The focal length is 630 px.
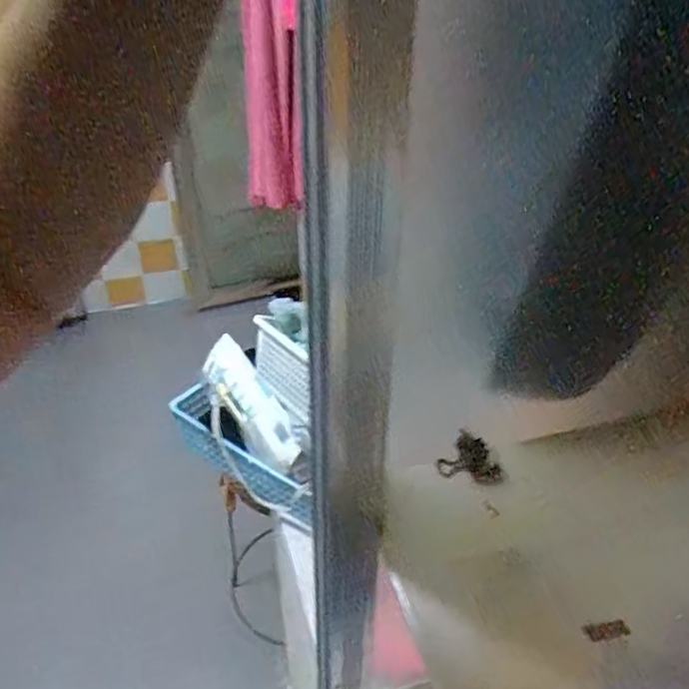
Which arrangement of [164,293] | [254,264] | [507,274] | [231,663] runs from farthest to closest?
[164,293] > [254,264] > [231,663] > [507,274]

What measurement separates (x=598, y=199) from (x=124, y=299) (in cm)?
218.2

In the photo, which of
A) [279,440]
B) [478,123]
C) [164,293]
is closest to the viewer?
[478,123]

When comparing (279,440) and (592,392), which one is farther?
(279,440)

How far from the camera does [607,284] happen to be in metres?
0.42

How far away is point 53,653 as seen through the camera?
1.50 metres

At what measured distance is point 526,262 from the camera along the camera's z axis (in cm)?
39.0

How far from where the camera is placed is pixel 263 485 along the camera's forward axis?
896 millimetres

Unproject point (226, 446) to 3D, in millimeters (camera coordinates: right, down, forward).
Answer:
(-174, 151, 933)

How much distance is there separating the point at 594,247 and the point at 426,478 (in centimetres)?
19.1

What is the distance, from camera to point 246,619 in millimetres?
1513

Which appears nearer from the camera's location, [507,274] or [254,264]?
[507,274]

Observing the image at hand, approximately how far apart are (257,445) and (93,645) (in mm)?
973

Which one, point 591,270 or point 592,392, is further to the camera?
point 592,392

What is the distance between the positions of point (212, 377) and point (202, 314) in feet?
4.69

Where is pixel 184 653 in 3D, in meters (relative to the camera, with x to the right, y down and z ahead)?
(-0.376, 0.725, 1.486)

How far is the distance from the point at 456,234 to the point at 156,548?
1.52 meters

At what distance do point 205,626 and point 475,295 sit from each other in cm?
139.5

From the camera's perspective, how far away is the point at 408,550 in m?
0.44

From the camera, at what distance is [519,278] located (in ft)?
1.30

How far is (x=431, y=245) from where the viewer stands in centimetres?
33.5

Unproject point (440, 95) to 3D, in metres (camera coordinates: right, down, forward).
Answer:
(0.040, -0.104, 0.264)

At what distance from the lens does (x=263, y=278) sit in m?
2.26
